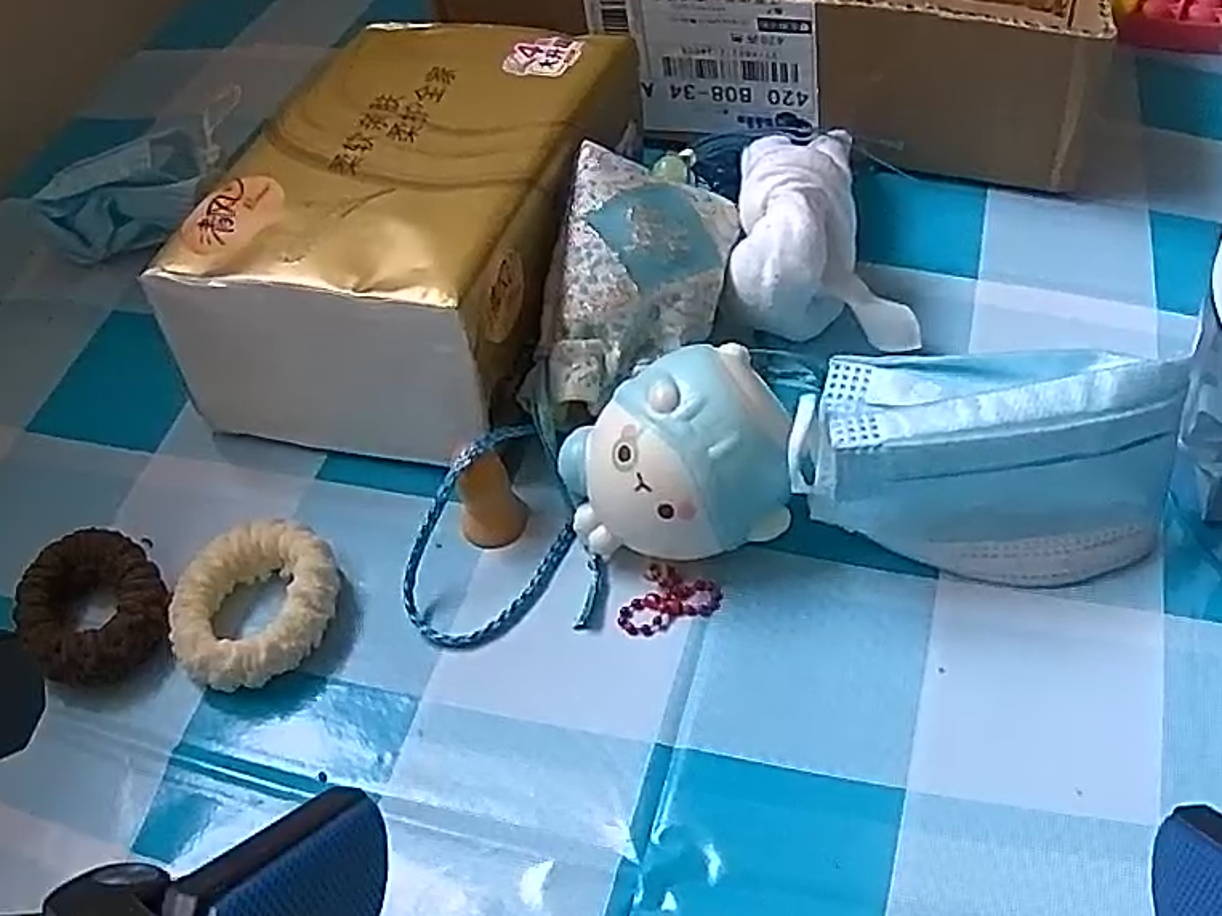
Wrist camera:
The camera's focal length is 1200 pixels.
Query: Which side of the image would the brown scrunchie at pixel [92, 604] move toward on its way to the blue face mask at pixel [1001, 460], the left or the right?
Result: right
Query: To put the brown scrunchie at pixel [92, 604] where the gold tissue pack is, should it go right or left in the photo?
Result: right
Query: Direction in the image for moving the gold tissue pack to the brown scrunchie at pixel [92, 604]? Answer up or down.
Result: down
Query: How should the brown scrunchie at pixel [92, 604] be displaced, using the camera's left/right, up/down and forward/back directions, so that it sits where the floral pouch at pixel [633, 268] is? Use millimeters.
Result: right 146, up 86 and forward 17
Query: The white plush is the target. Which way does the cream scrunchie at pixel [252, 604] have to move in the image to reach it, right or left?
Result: right
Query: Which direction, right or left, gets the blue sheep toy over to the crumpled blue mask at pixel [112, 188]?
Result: left
